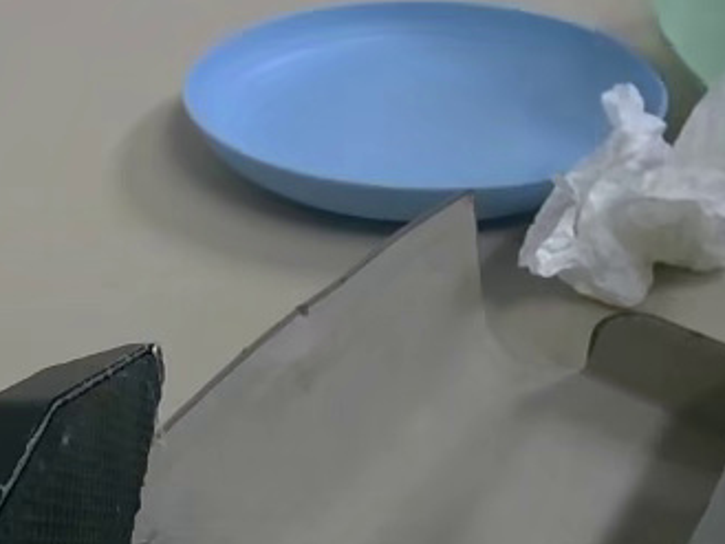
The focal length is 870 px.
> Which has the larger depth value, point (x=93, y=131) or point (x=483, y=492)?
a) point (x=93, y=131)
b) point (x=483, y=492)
a
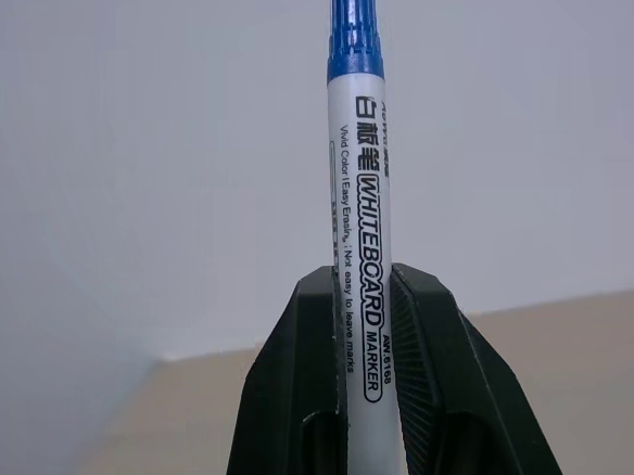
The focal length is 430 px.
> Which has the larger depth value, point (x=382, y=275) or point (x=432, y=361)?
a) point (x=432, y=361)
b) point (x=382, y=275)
b
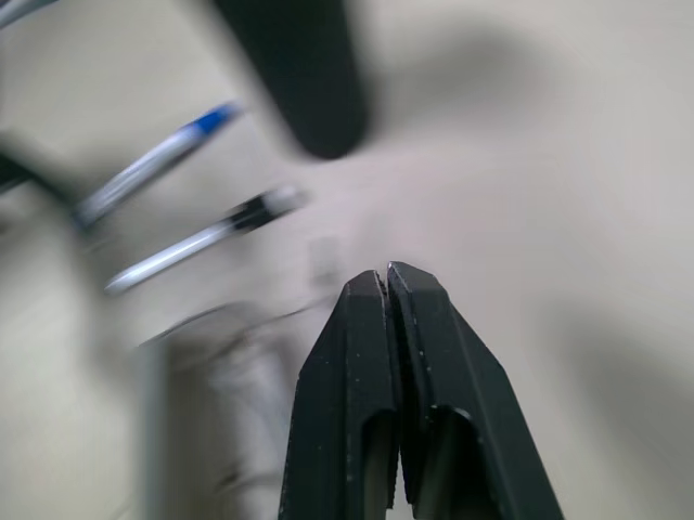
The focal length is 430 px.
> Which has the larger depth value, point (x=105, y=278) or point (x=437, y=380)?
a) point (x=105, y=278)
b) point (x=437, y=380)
a
